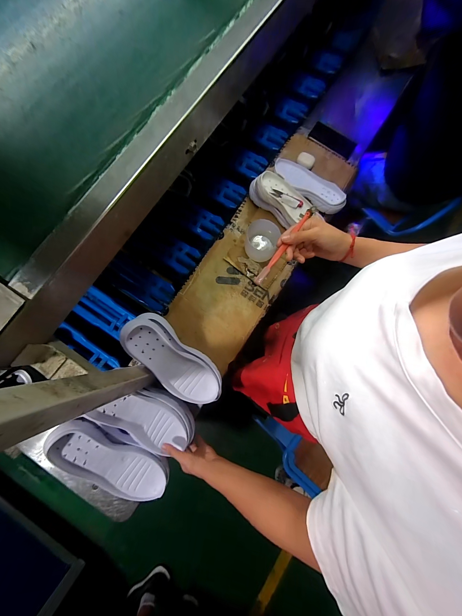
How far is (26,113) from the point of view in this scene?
338mm

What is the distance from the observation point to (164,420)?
1.830 ft

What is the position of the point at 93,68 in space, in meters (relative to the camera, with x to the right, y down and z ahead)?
(-0.217, -0.378, 0.356)

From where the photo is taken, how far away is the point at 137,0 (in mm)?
378

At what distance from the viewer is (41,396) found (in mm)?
234

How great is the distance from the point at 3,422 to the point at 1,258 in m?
0.22

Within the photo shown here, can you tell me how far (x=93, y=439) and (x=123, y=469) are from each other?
10.8cm

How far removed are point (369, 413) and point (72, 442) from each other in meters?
0.57

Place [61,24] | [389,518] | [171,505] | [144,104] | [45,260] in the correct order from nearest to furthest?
[389,518] → [45,260] → [144,104] → [61,24] → [171,505]

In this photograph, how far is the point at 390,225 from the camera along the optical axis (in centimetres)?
98.0

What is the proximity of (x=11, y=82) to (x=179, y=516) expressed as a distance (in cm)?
203.8

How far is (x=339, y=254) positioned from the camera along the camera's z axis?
40.8 centimetres

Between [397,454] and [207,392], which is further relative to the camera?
[207,392]

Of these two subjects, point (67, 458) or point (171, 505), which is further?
point (171, 505)

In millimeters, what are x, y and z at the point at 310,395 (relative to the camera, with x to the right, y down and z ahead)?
(93, 102, 264)

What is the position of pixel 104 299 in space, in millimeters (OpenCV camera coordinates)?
(-394, -27, 701)

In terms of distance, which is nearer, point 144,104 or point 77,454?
point 144,104

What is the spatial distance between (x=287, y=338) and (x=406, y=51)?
1.16 meters

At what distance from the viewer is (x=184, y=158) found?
395 millimetres

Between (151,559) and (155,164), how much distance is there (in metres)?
1.81

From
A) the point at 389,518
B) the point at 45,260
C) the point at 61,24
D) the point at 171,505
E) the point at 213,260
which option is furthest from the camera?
the point at 171,505

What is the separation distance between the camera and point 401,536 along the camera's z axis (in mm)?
145

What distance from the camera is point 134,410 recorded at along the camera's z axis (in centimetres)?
51.9
